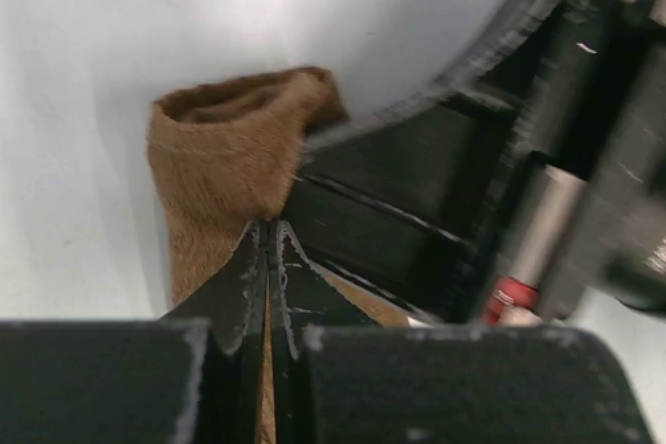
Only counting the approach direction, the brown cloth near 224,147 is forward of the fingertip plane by 1.5 cm.
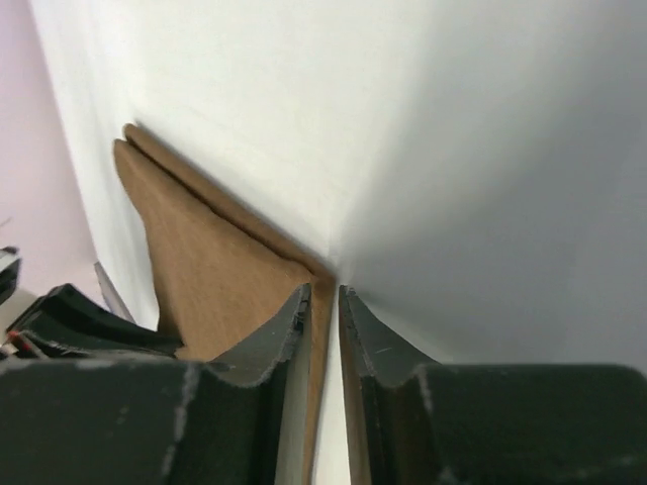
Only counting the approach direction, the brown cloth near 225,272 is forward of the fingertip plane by 5.3 cm.
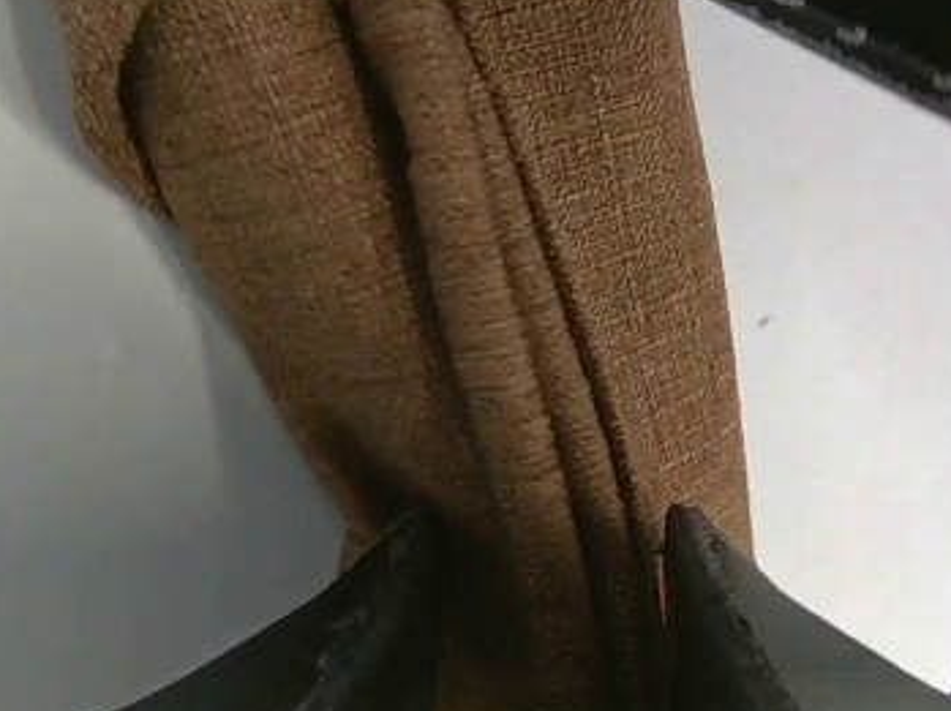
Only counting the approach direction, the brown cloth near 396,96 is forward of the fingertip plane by 2.2 cm.
